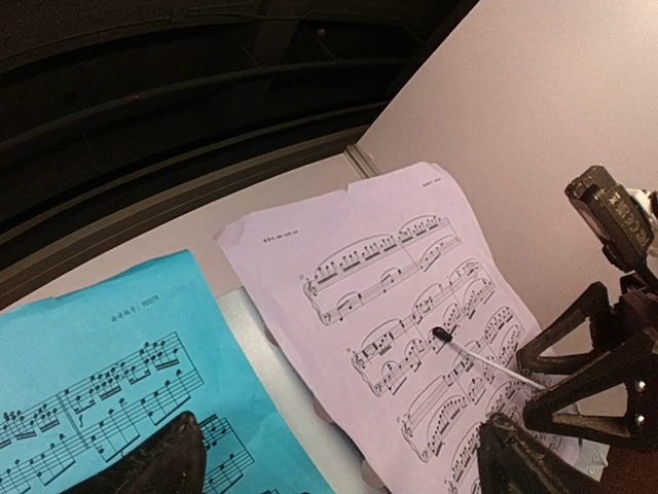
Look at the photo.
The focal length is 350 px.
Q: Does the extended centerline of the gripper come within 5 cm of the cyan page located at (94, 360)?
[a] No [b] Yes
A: a
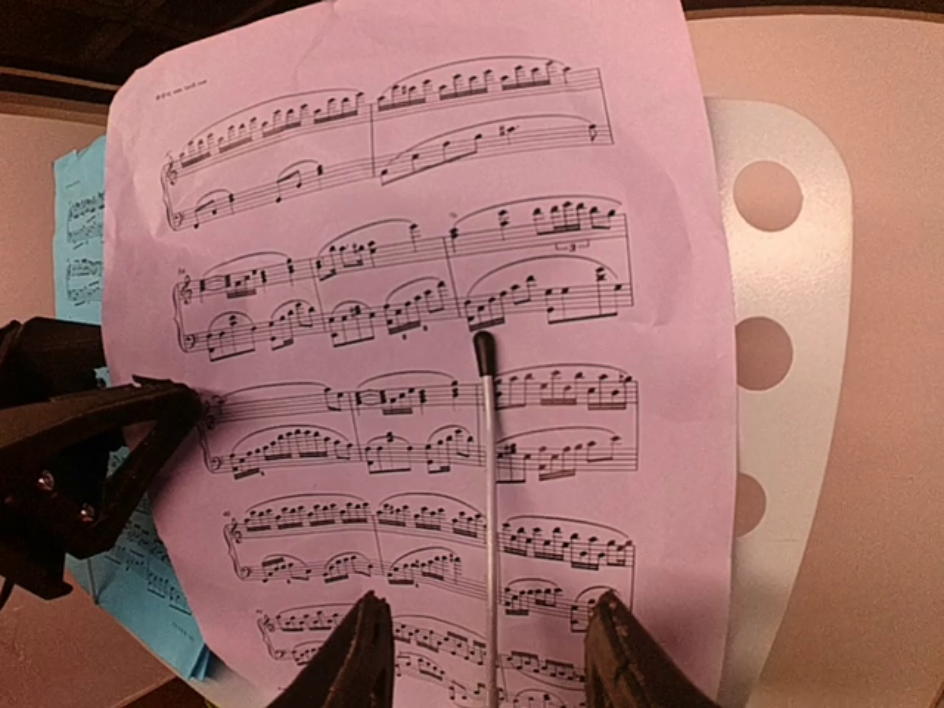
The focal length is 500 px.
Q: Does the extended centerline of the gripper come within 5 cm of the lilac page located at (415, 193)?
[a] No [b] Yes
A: a
